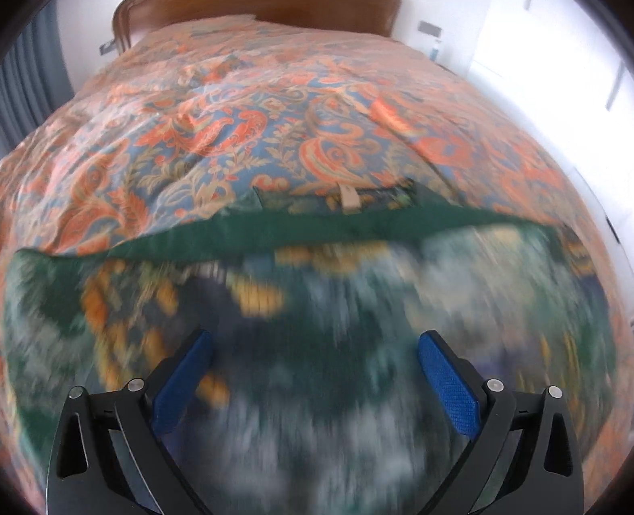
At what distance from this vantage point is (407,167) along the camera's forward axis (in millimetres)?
249

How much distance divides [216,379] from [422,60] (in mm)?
1193

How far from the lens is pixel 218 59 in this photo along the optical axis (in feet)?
1.551

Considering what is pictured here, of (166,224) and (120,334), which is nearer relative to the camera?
(120,334)

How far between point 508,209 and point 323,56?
674 mm

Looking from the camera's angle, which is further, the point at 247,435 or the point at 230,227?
the point at 230,227

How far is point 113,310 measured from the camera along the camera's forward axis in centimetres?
9.6

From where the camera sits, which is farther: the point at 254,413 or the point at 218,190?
the point at 218,190

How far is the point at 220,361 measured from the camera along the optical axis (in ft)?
0.331

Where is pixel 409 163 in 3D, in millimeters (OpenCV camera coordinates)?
(105, -107, 253)

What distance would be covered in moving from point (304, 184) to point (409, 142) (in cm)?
16.1

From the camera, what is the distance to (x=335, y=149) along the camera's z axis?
253mm

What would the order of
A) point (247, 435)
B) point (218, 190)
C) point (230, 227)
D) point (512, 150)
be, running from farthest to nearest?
point (512, 150), point (218, 190), point (230, 227), point (247, 435)

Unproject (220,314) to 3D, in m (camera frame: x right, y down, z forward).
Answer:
(-0.047, 0.028, 0.113)

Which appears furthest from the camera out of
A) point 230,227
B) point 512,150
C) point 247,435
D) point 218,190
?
point 512,150

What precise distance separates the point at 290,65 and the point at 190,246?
1.946 ft

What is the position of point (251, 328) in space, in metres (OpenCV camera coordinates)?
(-0.031, 0.034, 0.111)

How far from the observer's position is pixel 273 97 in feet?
0.974

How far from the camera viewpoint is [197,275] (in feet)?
0.398

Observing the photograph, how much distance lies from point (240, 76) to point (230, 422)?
605 mm

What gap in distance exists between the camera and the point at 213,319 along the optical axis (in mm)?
111

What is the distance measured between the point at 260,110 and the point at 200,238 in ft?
0.744

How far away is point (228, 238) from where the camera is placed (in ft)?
0.457
